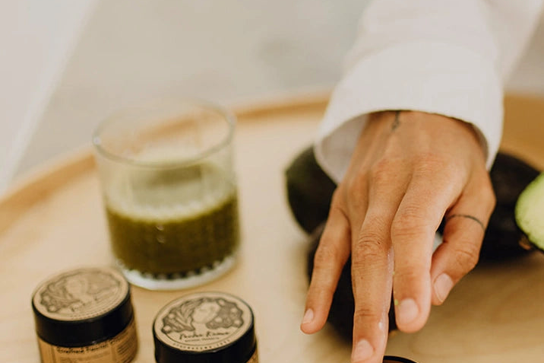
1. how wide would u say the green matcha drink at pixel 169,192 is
2.9 in
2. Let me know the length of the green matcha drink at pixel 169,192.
4.1 in
